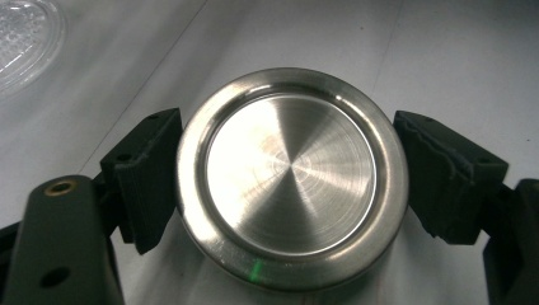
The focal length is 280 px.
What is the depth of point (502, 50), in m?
0.129
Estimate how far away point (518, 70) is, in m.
0.124
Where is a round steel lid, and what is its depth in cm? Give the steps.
Position in the image: (293, 174)
Edge pixels: (178, 179), (407, 179)
Apparent span = 407 - 178 = 229 px
Physical span ≈ 6.2 cm
Depth = focal length × physical span / apparent span = 280 × 6.2 / 229 = 7.6 cm
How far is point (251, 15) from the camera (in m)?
0.135
